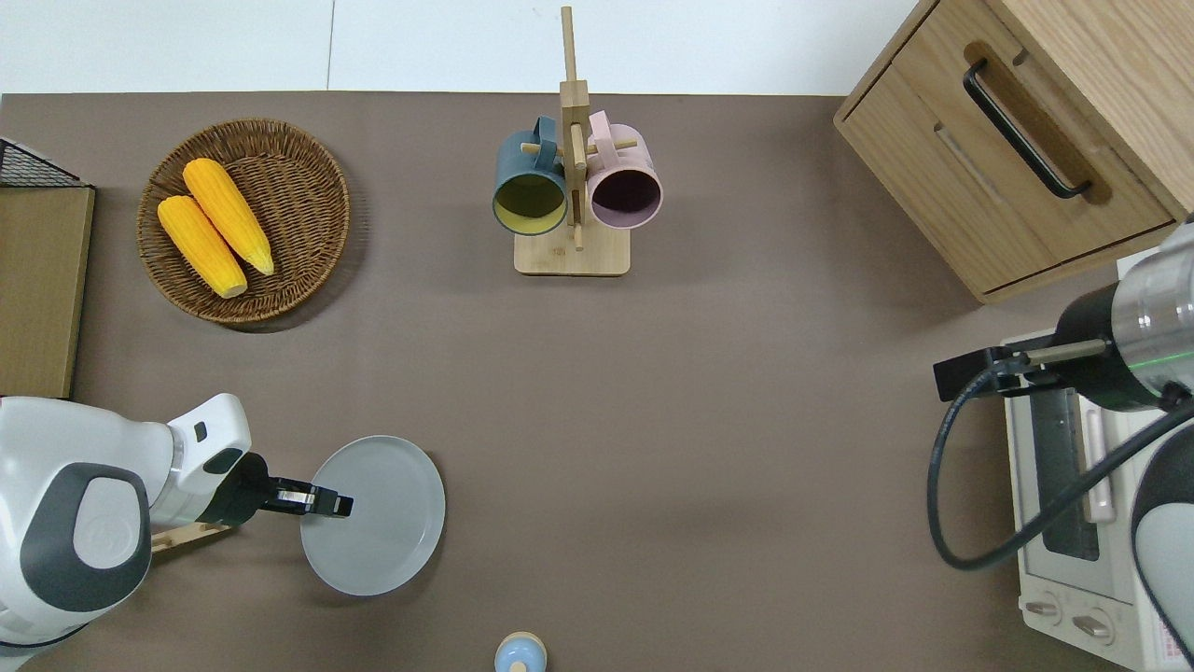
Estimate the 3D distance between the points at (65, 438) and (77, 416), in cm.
2.3
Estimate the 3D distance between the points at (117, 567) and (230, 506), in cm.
14.2
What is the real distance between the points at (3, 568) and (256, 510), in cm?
20.9
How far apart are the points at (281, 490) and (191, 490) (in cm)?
9.7
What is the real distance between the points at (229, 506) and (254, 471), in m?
0.038
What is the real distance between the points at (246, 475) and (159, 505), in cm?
8.0
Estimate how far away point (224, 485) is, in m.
0.609
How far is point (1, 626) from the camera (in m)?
0.451
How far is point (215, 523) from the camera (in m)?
0.622
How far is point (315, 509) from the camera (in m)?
0.661
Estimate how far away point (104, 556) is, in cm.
47.0
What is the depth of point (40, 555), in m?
0.443
